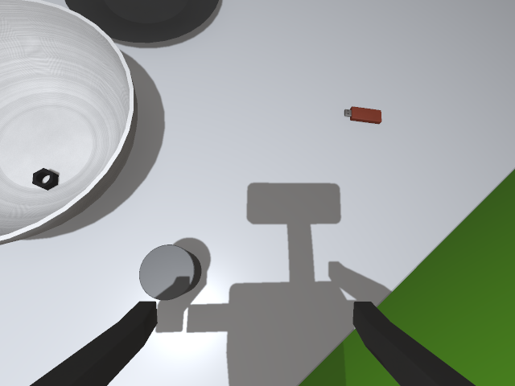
What's the approach distance from the fingertips to the plug?
A. 0.040m
B. 0.191m
C. 0.087m
D. 0.418m
Answer:
B
how far is the hand from the nut at the finger tips
A. 0.233m
B. 0.160m
Answer:
A
Aligning with the spot at (88, 109). Lateral correction? Vertical correction?
A. left: 0.165m, then up: 0.116m
B. right: 0.165m, then down: 0.116m
C. left: 0.165m, then down: 0.116m
D. right: 0.165m, then up: 0.116m
Answer:
A
Lateral offset, tool tip to the cylinder?
A. left: 0.059m
B. right: 0.059m
Answer:
A
Do I correct left or right to get aligned with the spot at (220, 5)?
A. left
B. right
Answer:
A
